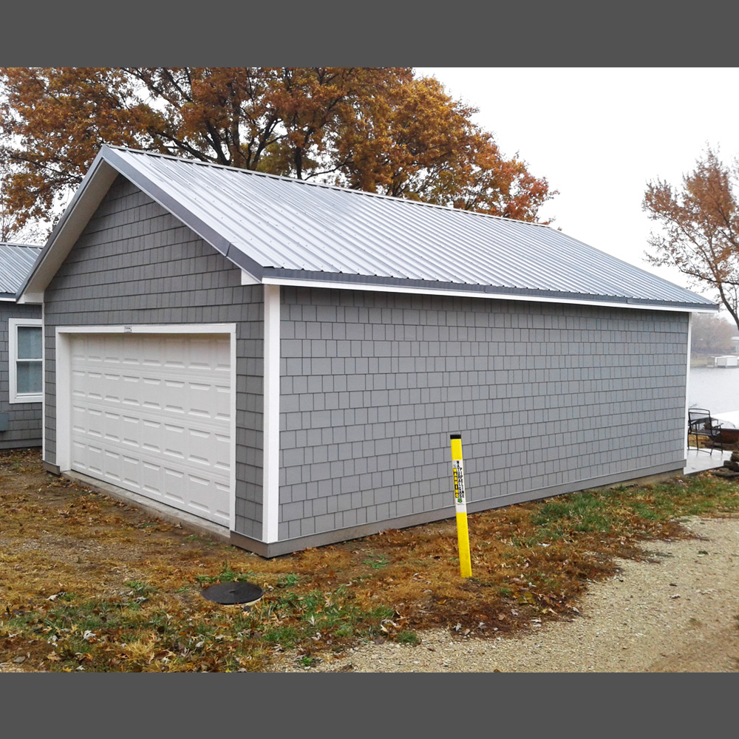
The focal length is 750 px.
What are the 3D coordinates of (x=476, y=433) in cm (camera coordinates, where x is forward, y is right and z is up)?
(962, 136, -81)

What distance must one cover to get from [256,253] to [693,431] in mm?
12689

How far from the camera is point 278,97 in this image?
2258 centimetres

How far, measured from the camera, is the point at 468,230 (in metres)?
12.2

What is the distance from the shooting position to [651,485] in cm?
1212

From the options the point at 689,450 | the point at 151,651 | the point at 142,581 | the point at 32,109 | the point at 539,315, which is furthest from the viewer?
the point at 32,109

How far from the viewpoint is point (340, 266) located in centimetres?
786

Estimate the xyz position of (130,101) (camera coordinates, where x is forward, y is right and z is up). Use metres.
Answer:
(23.52, -7.45, 8.35)

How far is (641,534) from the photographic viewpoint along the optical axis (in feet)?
29.1

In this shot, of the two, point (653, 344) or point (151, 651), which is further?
point (653, 344)

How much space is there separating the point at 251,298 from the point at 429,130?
18084mm

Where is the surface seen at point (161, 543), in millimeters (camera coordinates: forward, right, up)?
(8141, -2243, -1877)

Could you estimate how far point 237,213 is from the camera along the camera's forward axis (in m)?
8.70

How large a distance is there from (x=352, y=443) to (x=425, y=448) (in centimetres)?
117

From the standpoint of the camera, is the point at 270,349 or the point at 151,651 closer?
the point at 151,651

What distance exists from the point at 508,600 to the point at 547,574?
855 millimetres

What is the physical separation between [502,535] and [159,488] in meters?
4.39

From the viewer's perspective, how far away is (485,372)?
383 inches

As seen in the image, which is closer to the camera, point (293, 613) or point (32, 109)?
point (293, 613)

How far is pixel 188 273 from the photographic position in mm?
8727

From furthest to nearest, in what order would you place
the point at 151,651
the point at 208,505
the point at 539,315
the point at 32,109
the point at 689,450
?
the point at 32,109
the point at 689,450
the point at 539,315
the point at 208,505
the point at 151,651

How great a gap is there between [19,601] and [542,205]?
77.4 feet

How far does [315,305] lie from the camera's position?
7.82 meters
